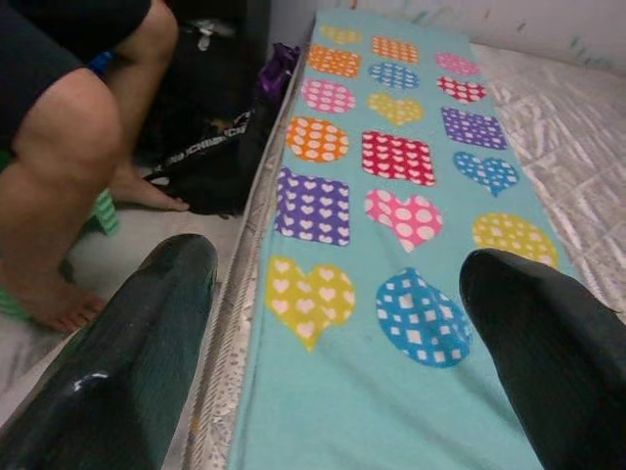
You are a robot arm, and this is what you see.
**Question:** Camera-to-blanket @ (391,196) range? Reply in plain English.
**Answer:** Close to 66.6 cm.

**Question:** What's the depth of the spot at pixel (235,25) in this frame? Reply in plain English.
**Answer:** The camera is 102.3 cm from the spot at pixel (235,25).

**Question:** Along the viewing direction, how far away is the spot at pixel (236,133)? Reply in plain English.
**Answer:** Depth: 103.0 cm.

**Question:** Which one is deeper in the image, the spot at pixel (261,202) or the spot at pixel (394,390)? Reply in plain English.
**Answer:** The spot at pixel (261,202) is the more distant one.

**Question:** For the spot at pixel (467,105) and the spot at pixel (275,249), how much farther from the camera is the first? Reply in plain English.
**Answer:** My estimate is 41.9 cm.

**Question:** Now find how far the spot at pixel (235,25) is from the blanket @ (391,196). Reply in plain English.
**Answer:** Approximately 68.4 cm.

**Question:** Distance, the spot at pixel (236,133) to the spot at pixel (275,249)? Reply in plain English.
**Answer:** Around 58.7 cm.

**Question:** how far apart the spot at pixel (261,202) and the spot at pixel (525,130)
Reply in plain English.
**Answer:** approx 67.7 cm

